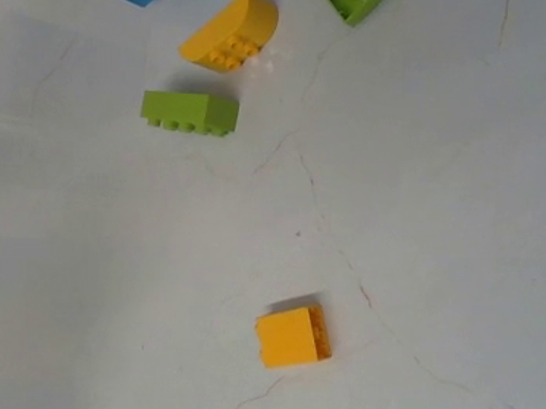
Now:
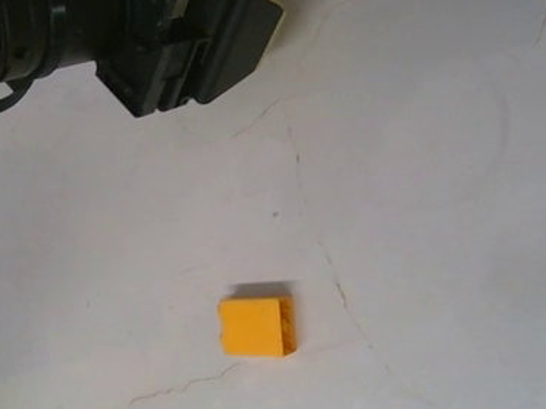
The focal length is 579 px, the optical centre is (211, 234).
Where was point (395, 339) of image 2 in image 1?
[420, 330]
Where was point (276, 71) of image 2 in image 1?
[284, 108]
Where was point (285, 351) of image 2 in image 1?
[319, 356]
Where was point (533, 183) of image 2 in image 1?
[520, 163]
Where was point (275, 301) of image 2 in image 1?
[304, 309]
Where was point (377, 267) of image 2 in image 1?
[394, 265]
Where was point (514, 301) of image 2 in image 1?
[523, 274]
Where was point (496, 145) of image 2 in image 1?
[482, 136]
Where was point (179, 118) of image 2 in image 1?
[207, 164]
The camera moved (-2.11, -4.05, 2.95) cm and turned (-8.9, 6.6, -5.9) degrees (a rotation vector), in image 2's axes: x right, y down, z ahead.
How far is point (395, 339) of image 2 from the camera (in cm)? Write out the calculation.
In image 1: (420, 330)
Lens distortion: small
With the camera's turn undone = (420, 330) rotated by (8.9, -6.6, 5.9) degrees = (339, 254)
Shift in y = 254 - 339 = -85 px
Pixels from centre = 254 - 234 = 20 px
Depth = (focal length × move down - pixels from centre × move ahead) / shift = (579 × (-4.05) - 20 × 2.95) / (-85) = (-2344.95 - 59) / (-85) = -2403.95 / (-85) = 28.3 cm
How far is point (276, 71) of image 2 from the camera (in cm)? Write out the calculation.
In image 1: (284, 108)
Lens distortion: small
With the camera's turn undone = (284, 108) rotated by (8.9, -6.6, 5.9) degrees = (236, 17)
Shift in y = 17 - 71 = -54 px
Pixels from centre = 17 - 234 = -217 px
Depth = (focal length × move down - pixels from centre × move ahead) / shift = (579 × (-4.05) - (-217) × 2.95) / (-54) = (-2344.95 - (-640.15)) / (-54) = -1704.8 / (-54) = 31.6 cm
